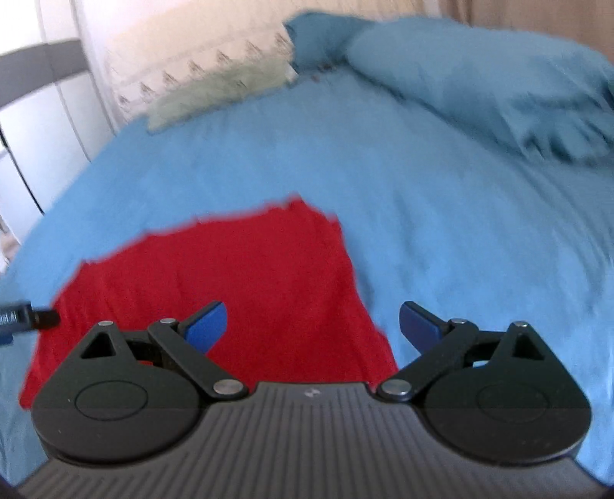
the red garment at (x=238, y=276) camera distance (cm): 30.4
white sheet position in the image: no white sheet in this image
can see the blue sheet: 1
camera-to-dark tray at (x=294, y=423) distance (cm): dark tray not found
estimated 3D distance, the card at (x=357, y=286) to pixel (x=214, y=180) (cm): can't see any card
